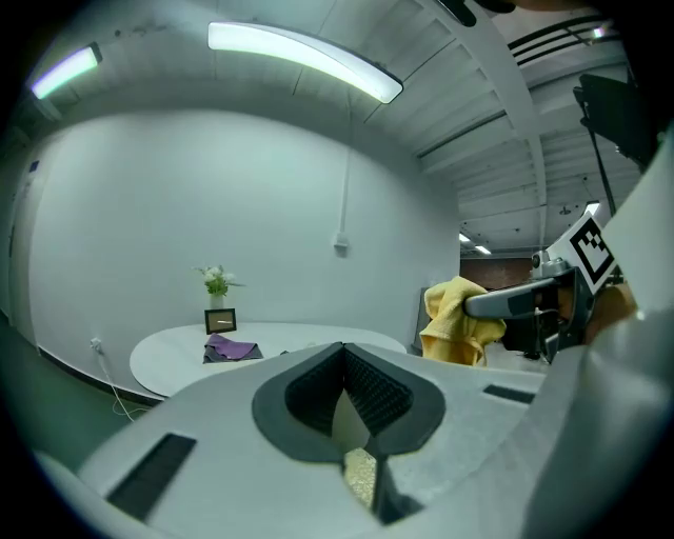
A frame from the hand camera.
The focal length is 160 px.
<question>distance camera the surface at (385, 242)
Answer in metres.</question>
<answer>Around 1.320m.</answer>
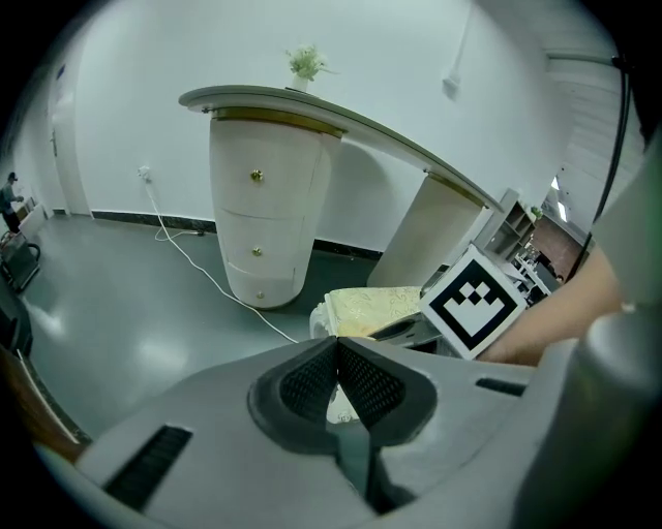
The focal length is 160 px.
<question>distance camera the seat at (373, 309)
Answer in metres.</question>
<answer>Around 0.325m.</answer>
